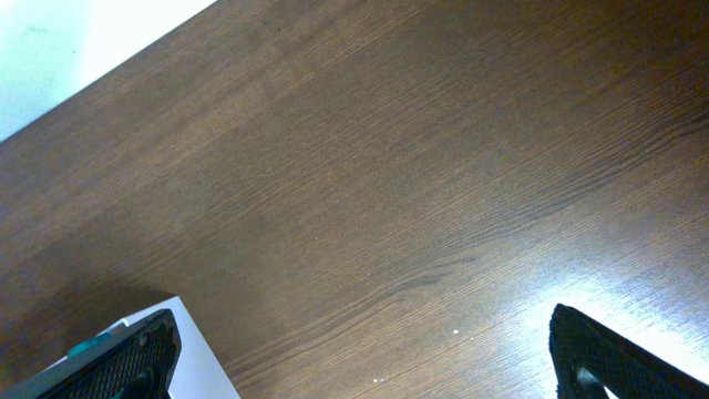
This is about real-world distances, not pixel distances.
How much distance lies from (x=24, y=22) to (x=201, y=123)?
0.585 ft

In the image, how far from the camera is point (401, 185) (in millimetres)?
409

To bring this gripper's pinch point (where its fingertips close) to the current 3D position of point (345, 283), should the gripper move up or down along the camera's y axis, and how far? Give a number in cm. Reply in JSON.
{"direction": "down", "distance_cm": 6.2}

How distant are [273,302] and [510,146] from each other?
0.32 m

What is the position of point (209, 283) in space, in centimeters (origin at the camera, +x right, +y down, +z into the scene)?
(-16.8, 10.1, 42.6)

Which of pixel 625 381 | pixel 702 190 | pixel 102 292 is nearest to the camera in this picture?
pixel 625 381

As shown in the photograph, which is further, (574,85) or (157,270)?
(157,270)

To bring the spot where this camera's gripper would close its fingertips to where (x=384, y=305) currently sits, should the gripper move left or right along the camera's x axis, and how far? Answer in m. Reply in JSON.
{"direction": "right", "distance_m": 0.038}

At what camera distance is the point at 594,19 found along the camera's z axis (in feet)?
1.30

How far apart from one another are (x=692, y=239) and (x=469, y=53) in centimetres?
31.3

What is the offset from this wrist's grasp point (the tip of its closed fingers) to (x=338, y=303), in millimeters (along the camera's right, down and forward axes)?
(-14, 85, 317)

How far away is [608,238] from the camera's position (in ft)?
1.27

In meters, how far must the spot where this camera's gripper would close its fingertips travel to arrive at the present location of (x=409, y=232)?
0.32

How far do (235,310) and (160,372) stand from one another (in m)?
0.36

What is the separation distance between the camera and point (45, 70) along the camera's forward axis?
0.40 m

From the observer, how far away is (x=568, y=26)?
39.9 cm

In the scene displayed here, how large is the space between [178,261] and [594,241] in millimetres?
475

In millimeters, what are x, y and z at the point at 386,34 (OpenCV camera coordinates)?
(40, -190, 417)

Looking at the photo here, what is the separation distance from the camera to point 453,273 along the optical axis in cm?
40.2

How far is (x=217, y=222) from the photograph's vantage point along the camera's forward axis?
1.402 ft

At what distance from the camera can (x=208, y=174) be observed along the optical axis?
0.43 m

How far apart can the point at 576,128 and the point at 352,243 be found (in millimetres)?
280

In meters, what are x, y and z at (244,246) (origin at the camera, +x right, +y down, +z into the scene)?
(-0.126, 0.057, 0.424)

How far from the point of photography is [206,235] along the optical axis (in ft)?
1.40

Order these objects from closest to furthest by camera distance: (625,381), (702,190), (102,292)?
(625,381), (702,190), (102,292)

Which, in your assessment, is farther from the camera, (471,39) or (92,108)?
(92,108)
